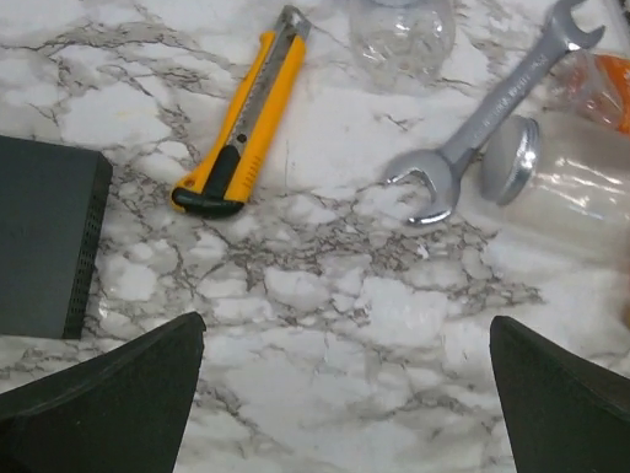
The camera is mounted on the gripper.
forward end effector travel left to the wrench at [441, 166]: 169 millimetres
forward end effector travel left to the bottle at [403, 28]: 238 millimetres
the bottle at [403, 28] side-to-side offset relative to the gripper: 30 millimetres to the right
